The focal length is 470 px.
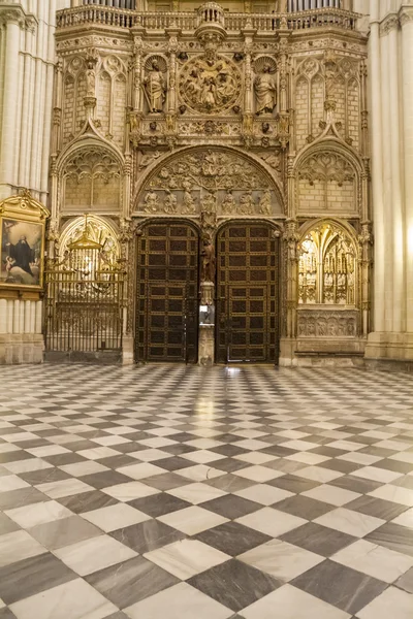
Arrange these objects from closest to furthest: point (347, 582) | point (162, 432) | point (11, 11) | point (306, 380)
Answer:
point (347, 582), point (162, 432), point (306, 380), point (11, 11)

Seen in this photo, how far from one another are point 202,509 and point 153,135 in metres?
14.7

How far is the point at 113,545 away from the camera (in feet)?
8.35

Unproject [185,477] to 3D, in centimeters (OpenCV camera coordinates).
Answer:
(-17, 133, 372)

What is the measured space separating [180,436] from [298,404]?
2.87 meters

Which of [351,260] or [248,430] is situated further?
[351,260]

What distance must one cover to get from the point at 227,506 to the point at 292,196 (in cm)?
1374

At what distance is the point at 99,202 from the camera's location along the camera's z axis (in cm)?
1598

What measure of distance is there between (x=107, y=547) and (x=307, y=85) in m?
16.6

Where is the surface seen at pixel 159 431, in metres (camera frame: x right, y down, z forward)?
(-0.53, 1.38, 5.30)

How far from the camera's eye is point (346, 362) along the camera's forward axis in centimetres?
1514

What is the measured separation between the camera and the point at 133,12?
16000mm

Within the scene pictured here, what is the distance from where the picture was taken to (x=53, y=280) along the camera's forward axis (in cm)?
1480

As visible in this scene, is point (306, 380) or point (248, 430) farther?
point (306, 380)

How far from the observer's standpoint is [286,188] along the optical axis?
15719 millimetres

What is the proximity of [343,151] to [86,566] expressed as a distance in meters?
15.8

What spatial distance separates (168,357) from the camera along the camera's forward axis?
50.4 feet

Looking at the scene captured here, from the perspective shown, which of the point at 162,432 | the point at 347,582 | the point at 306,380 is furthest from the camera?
the point at 306,380

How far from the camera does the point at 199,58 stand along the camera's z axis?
16.1m

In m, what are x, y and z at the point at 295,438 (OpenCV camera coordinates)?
(0.96, 1.39, 5.04)

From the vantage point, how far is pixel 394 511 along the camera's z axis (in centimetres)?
310

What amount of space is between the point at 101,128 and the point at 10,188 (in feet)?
12.4

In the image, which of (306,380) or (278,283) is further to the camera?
(278,283)
